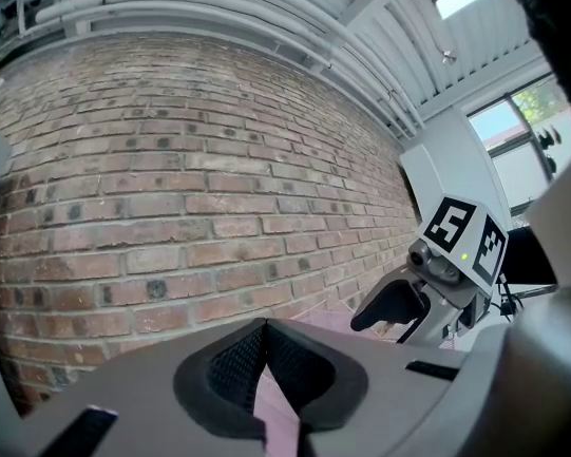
Query: Verify: pixel x=415, y=285 has smaller depth from the camera than pixel x=309, y=213.
(a) Yes
(b) No
Result: a
Query: What depth does the camera see pixel x=315, y=186 at?
(a) 55.7 centimeters
(b) 30.4 centimeters
Result: a
Query: Estimate the distance from the camera to pixel x=364, y=248.
(a) 63.8 centimeters
(b) 107.6 centimeters
Result: a
